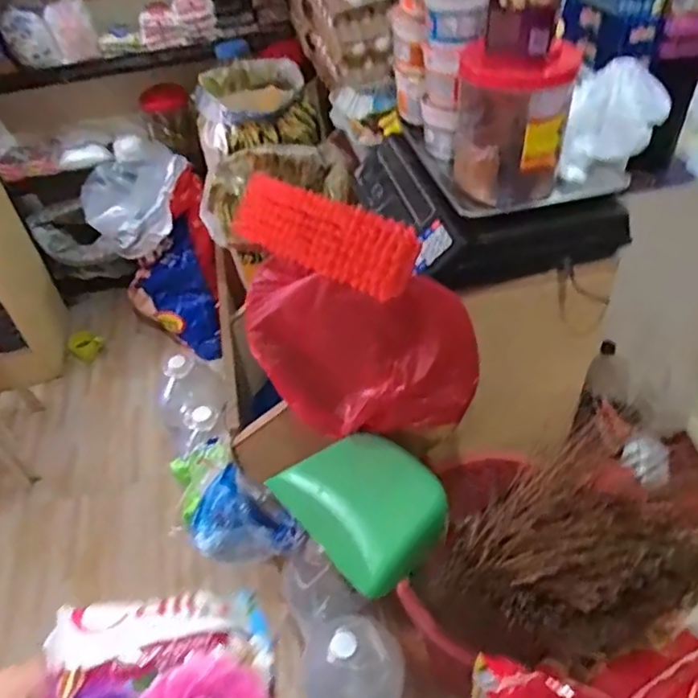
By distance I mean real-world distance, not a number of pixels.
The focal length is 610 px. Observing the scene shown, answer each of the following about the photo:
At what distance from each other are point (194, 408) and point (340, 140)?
2.070 ft

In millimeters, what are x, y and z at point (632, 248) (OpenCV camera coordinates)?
(532, -189, 1151)

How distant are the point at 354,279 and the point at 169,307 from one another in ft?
4.624

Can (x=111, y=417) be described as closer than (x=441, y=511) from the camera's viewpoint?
No

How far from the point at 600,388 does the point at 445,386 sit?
2.161 feet

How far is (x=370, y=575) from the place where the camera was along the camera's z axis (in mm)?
735

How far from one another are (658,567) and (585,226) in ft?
1.459

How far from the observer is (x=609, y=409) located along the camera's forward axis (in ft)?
4.013

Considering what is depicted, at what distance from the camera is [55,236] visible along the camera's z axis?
6.386ft

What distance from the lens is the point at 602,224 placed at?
0.825m

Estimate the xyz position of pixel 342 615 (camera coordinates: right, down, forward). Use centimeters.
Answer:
(-1.1, 44.2, 101.7)

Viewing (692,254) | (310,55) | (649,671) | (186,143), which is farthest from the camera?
(186,143)

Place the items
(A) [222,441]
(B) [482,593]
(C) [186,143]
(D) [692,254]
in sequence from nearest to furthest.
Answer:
(B) [482,593], (A) [222,441], (D) [692,254], (C) [186,143]

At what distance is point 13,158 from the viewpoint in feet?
6.193

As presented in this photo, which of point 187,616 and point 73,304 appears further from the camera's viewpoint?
point 73,304

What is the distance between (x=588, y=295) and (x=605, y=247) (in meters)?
0.097

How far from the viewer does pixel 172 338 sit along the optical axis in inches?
78.71

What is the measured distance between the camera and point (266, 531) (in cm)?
104.7

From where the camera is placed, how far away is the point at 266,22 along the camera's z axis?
165.9 cm

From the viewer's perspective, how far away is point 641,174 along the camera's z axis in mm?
1104

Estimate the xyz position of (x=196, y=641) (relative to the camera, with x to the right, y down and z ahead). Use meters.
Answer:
(-0.076, 0.145, 0.305)

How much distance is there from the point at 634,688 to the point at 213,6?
5.788 feet
